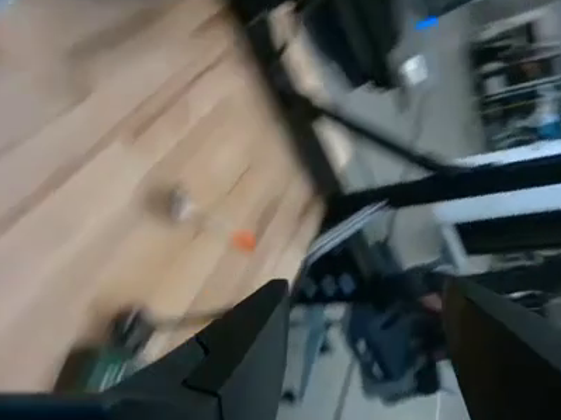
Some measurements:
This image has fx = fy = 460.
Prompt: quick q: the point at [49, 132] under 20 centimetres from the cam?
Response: nope

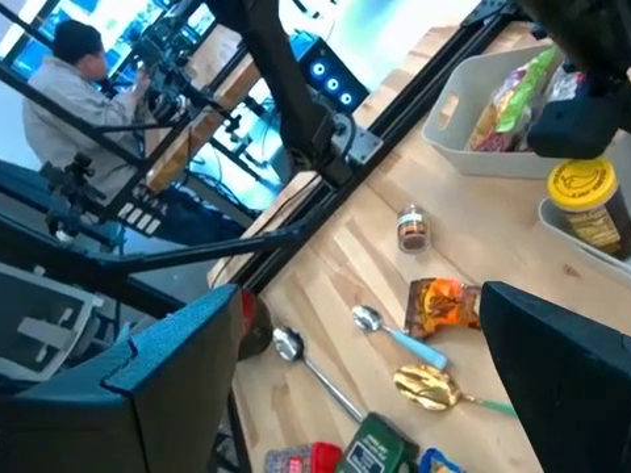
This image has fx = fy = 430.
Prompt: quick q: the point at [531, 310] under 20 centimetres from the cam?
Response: yep

